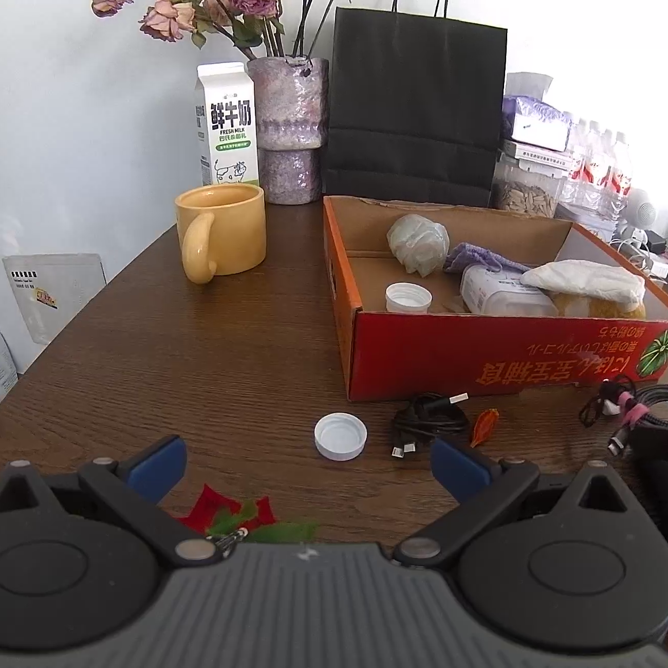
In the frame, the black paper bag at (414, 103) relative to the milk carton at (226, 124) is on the right.
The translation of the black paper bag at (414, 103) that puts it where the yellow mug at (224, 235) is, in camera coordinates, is 23.2 cm left, 23.7 cm down and 9.9 cm back.
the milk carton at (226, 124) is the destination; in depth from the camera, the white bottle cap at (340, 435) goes farther
